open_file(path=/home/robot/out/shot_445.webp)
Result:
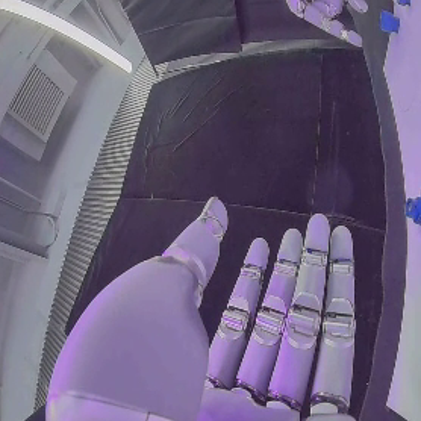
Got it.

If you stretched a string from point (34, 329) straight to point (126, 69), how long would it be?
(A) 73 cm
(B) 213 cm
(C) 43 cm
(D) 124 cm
B
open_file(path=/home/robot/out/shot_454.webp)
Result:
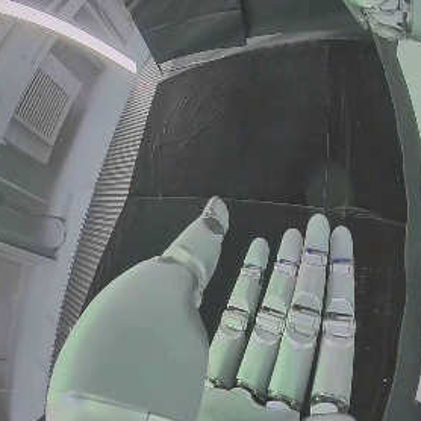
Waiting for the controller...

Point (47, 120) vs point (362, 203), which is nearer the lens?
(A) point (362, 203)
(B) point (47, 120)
A
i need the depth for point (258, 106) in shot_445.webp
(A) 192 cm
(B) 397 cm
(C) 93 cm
C
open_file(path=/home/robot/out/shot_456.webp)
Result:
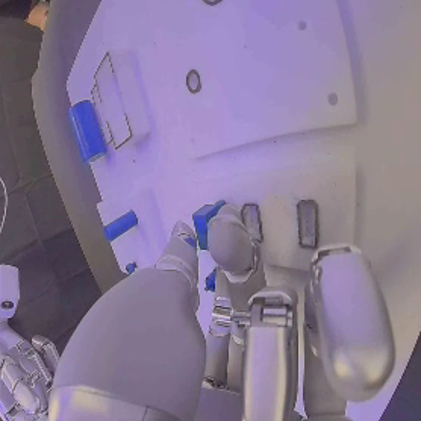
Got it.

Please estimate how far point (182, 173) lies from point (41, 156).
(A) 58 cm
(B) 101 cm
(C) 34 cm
B
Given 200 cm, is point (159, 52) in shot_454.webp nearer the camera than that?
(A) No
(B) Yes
B
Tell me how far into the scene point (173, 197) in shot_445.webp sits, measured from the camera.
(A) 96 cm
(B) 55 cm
A
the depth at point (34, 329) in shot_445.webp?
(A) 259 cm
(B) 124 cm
B
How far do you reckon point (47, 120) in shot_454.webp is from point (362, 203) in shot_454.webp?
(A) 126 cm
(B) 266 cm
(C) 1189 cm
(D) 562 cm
B
